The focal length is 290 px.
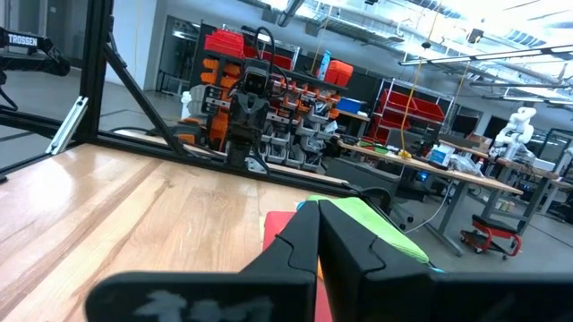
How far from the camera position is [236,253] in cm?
43.4

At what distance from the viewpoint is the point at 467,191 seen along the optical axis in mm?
3227

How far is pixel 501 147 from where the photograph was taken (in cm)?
320.7

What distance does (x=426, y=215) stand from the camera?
3.469 metres

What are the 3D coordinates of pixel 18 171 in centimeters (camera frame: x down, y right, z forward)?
(1.4, -45.1, 48.2)

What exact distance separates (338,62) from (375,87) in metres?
2.798

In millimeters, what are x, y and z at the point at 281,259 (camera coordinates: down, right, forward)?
(21, -1, 63)

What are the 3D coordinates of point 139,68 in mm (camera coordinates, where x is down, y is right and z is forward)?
(-1643, -2571, 5010)

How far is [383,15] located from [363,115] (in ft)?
5.612

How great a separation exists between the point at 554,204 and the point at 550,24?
3.112m

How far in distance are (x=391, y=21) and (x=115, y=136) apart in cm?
509.9

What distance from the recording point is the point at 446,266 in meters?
2.459

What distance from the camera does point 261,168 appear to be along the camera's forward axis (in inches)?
31.21

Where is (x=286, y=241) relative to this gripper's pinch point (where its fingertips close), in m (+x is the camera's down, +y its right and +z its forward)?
(0.001, -0.011, -0.037)

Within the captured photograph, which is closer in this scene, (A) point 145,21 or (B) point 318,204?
(B) point 318,204

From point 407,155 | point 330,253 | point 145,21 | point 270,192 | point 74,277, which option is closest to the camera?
point 330,253

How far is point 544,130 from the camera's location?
484.1 centimetres

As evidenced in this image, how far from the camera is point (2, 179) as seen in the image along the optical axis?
1.433 ft

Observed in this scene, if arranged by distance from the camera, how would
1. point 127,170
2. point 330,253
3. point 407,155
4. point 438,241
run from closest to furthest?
1. point 330,253
2. point 127,170
3. point 407,155
4. point 438,241

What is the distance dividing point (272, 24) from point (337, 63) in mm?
3159

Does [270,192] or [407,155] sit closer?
[270,192]

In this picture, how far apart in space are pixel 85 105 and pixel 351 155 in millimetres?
2209

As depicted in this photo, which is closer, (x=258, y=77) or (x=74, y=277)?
(x=74, y=277)

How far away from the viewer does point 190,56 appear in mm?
5132

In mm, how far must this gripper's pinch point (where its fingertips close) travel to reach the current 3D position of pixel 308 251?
43

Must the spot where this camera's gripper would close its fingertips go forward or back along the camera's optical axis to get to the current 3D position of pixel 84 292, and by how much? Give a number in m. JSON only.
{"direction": "forward", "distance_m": 0.186}

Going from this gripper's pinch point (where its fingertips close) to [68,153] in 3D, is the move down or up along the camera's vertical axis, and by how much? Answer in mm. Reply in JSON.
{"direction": "up", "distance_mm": 38}
